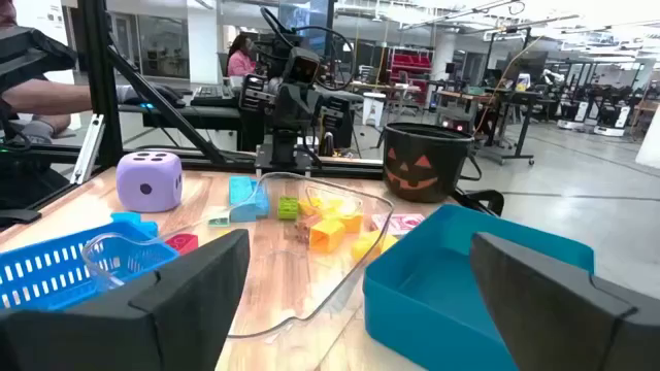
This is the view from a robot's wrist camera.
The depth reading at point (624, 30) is 4.42 meters.
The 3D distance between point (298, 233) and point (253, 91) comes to 0.24 meters.
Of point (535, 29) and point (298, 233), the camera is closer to point (298, 233).
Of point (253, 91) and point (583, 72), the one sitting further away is point (583, 72).
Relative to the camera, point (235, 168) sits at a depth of 0.75 meters.
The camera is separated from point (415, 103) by 4.93 meters.
